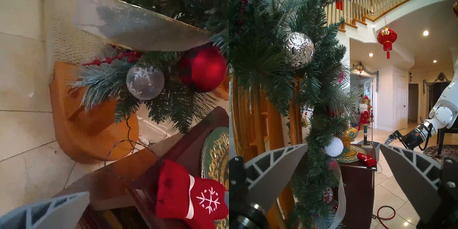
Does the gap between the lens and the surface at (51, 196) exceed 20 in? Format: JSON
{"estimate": true}

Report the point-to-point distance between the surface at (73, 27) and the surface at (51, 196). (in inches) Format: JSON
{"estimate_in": 30.7}

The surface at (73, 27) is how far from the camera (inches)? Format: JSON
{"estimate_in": 40.2}

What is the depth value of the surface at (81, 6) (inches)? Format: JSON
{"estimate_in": 13.3}

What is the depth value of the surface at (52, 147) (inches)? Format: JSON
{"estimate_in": 34.8}

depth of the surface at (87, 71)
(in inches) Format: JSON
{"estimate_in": 17.3}

